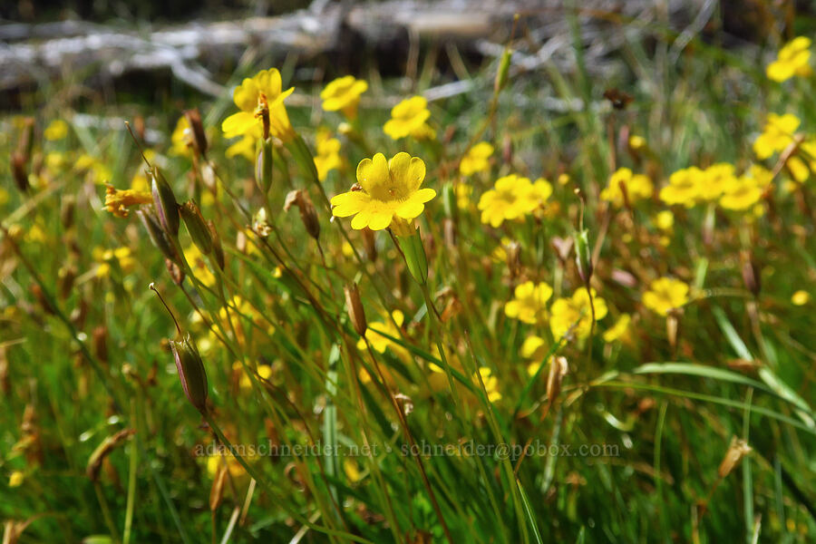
What's the straight distance from the yellow flower at (384, 192) over to the brown seed capsule at (190, 372)? Answer: 3.4 cm
